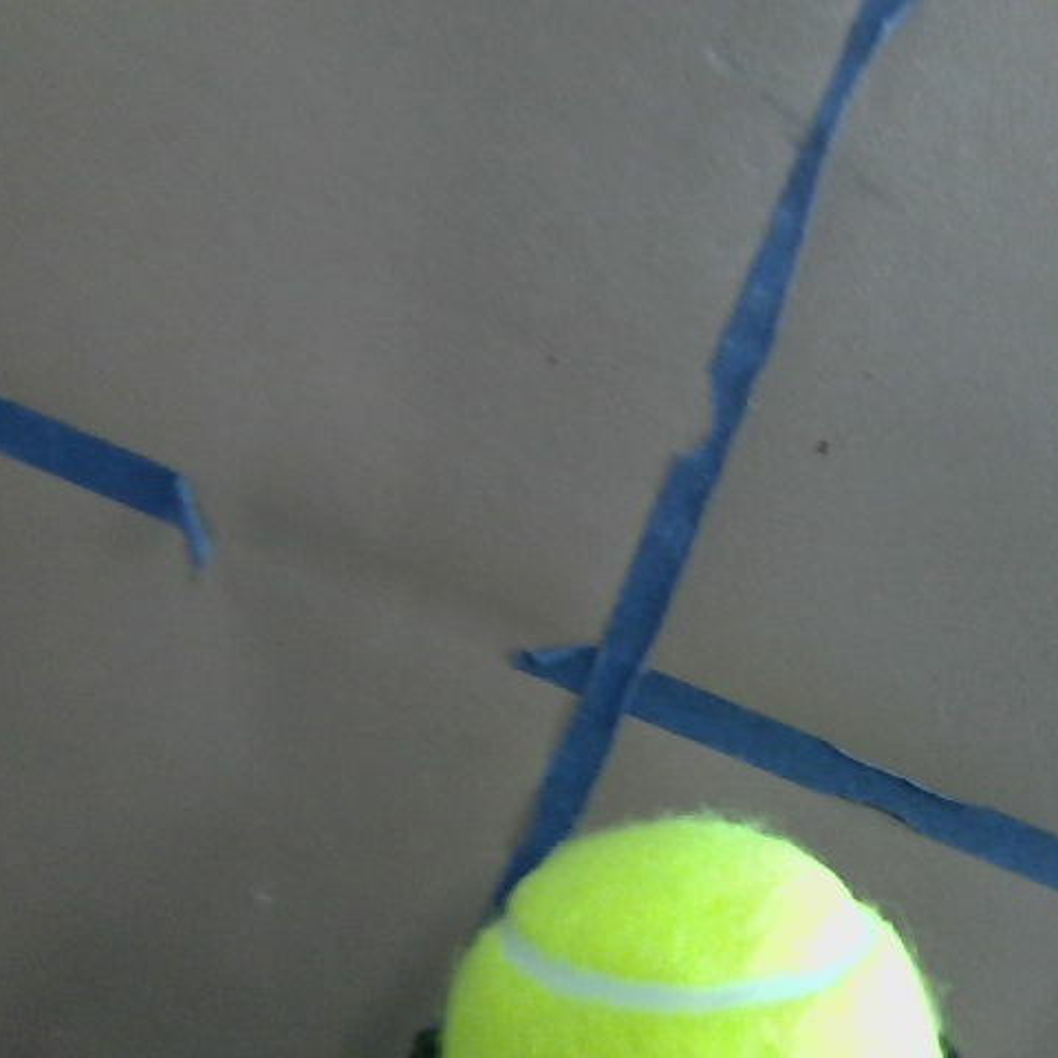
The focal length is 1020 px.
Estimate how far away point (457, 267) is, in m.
0.199
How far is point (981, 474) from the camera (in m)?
0.202
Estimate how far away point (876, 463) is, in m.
0.201
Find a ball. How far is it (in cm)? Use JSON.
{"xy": [684, 935], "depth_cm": 14.8}
